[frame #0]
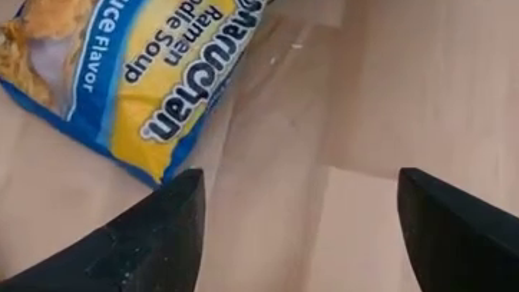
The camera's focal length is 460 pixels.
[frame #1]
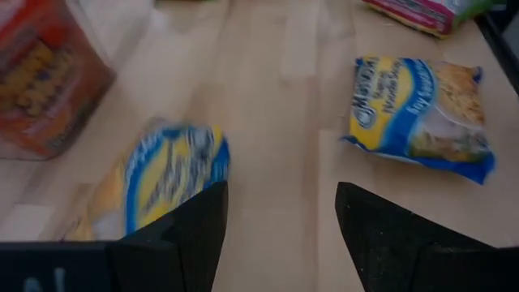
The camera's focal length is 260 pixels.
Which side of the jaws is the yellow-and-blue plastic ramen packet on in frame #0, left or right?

Left

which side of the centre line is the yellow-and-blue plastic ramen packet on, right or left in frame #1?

Right

